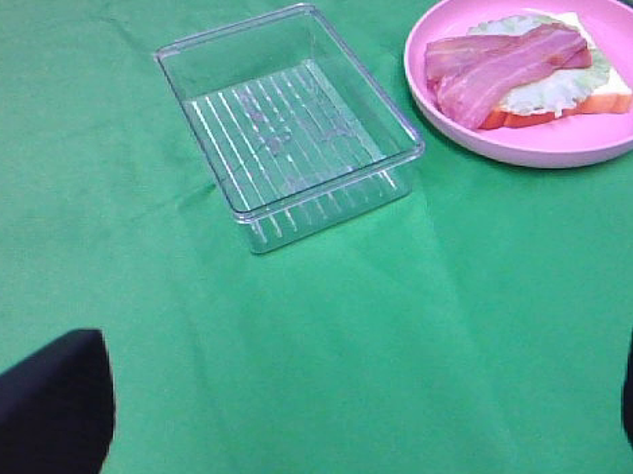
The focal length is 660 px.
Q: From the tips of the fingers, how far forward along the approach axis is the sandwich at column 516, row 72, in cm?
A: 40.4 centimetres in the pointing direction.
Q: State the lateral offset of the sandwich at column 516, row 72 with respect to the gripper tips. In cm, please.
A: Looks like 11.9 centimetres to the right.
